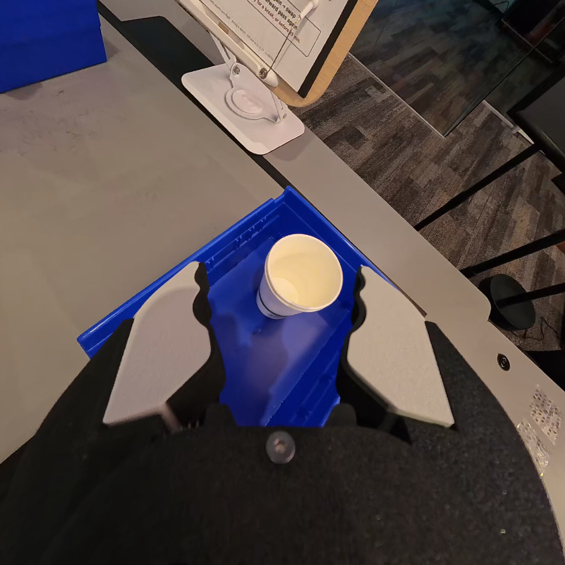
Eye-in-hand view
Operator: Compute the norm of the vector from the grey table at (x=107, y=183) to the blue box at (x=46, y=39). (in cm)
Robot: The vector from the grey table at (x=107, y=183) to the blue box at (x=46, y=39) has a length of 21.9 cm.
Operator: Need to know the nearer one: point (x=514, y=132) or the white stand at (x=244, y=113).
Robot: Depth-wise, of point (x=514, y=132) and the white stand at (x=244, y=113), the nearer is the white stand at (x=244, y=113).
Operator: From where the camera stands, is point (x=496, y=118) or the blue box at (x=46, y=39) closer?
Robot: Of point (x=496, y=118) and the blue box at (x=46, y=39), nearest the camera position is the blue box at (x=46, y=39).
